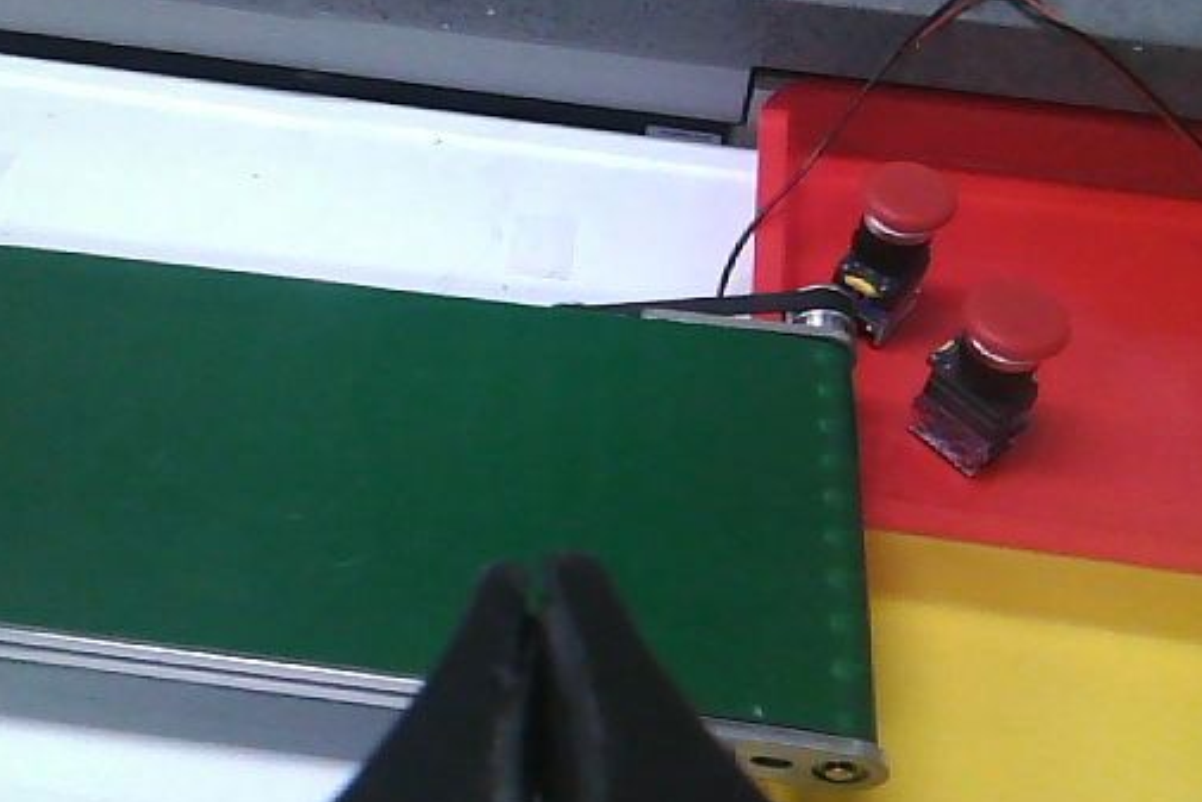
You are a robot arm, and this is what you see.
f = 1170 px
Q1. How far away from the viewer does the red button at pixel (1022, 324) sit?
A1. 42.3 centimetres

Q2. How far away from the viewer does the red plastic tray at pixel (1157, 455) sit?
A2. 48.1 centimetres

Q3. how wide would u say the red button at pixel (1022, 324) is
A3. 3.4 centimetres

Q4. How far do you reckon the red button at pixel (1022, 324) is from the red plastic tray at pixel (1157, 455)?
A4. 11.1 centimetres

